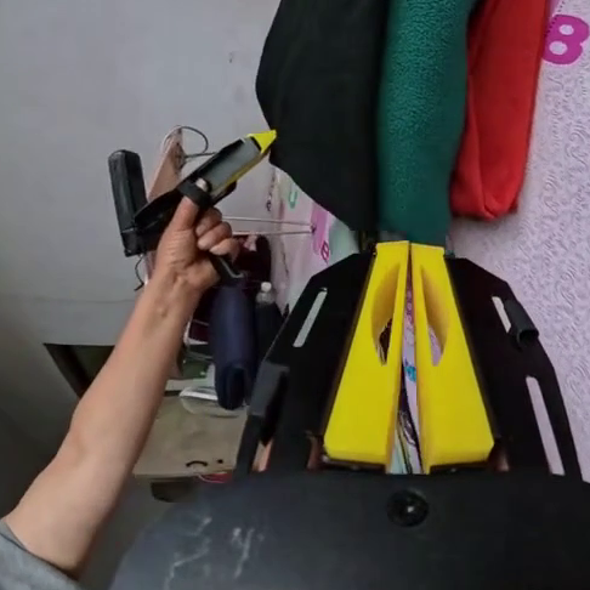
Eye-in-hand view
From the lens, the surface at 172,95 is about 1241 mm away.
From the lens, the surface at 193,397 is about 1168 mm away.
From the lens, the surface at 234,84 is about 1230 mm away.
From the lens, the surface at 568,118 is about 141 mm away.
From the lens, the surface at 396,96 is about 175 mm away.
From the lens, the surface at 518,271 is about 199 mm away.
